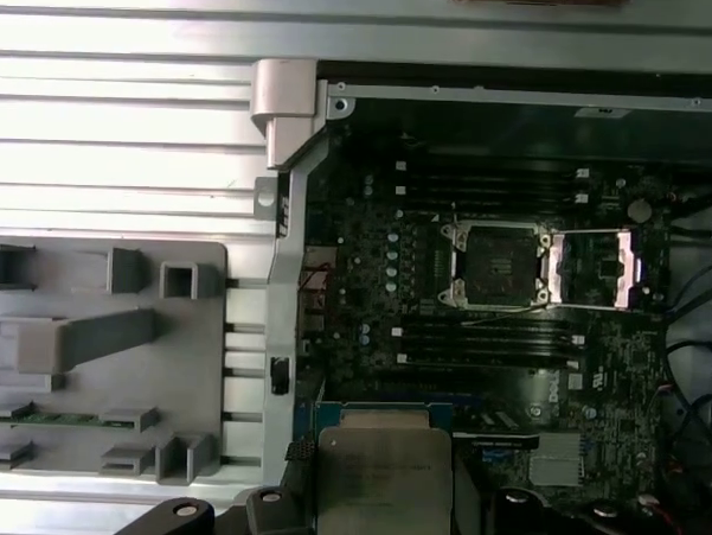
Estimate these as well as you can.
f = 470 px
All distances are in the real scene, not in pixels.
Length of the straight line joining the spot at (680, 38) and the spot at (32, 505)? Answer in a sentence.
It's about 720 mm.
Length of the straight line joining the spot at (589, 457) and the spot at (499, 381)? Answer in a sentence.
It's about 100 mm.
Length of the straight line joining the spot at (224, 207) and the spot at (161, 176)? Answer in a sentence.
It's about 64 mm.
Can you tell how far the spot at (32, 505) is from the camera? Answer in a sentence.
It's about 417 mm away.
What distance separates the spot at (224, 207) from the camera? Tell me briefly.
Depth: 422 mm.
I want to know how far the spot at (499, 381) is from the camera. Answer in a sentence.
The depth is 395 mm.
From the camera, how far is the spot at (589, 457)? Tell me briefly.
About 391 mm.
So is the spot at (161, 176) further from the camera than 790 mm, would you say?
no
